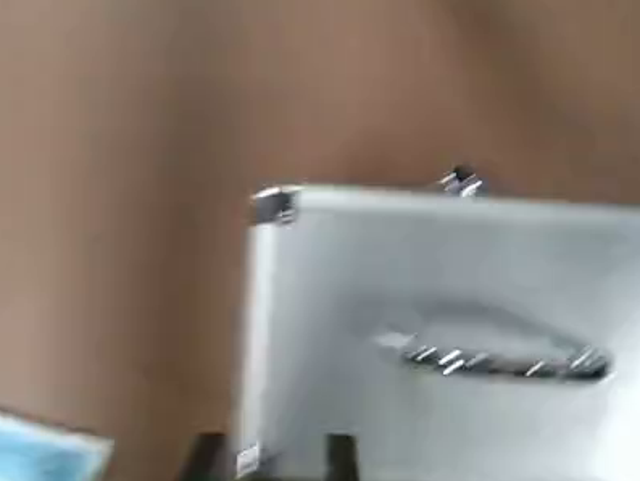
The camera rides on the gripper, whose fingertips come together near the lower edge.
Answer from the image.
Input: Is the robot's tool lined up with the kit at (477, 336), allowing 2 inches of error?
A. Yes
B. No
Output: B. No
